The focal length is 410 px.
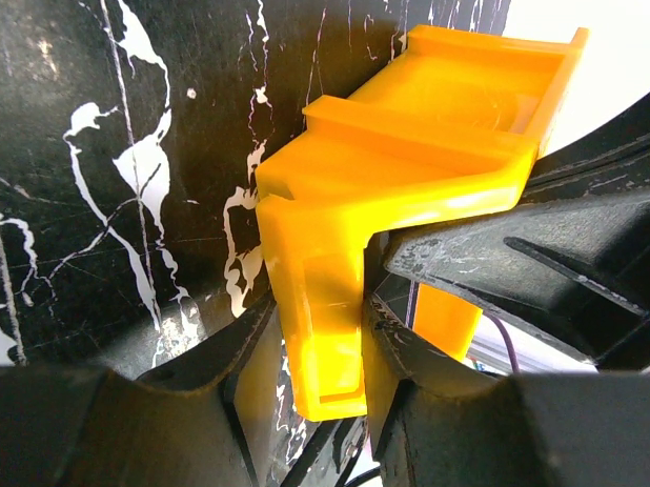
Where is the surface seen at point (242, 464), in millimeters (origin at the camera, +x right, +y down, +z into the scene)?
(-16, 43, 78)

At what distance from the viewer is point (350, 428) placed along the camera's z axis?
0.37 metres

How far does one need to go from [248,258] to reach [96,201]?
6.6 cm

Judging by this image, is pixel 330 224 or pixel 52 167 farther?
pixel 330 224

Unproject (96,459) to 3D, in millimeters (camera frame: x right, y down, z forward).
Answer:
(-20, 18, 35)

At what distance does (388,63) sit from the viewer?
0.20 meters

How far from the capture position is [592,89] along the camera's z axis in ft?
1.52

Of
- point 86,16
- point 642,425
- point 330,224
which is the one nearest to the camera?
point 642,425

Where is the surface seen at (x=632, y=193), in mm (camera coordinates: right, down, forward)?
(81, -13, 107)

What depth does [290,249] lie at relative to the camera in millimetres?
116

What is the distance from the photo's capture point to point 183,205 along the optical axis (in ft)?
0.37

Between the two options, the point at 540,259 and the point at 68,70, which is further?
the point at 540,259

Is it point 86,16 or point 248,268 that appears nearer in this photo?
point 86,16

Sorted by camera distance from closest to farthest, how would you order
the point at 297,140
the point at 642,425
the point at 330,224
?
1. the point at 642,425
2. the point at 330,224
3. the point at 297,140

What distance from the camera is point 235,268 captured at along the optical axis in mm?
145

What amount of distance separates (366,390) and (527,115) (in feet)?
0.35

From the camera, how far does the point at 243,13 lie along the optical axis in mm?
109

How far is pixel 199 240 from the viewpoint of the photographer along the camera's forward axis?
124 millimetres

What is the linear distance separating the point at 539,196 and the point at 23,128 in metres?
0.12

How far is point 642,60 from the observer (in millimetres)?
426

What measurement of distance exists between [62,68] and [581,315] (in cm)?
16.2

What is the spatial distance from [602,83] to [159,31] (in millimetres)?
520

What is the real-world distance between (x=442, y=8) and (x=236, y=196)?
0.612 ft
